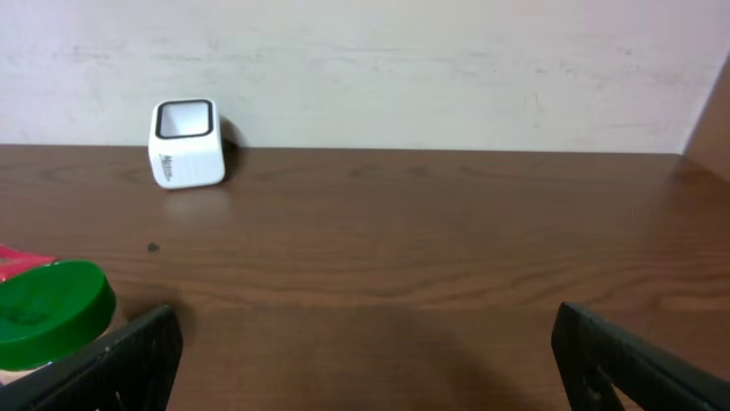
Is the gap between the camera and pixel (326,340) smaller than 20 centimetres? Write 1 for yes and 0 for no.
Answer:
0
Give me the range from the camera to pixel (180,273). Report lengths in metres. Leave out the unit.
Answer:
0.349
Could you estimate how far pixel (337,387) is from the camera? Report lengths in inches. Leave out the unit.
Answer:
9.9
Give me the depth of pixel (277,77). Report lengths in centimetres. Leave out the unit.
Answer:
55.8
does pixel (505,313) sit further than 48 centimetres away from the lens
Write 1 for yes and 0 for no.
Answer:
0
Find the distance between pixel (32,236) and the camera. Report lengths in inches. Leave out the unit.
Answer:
15.4
